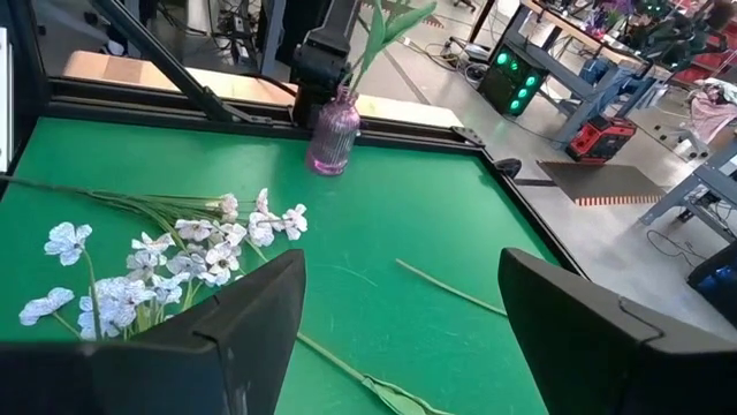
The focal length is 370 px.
Measured from the camera, the white blossom at <65, 246> is 0.298 meters away.
The horizontal offset in the image from the tool tip to the white blossom at <65, 246> is 0.254 meters left.
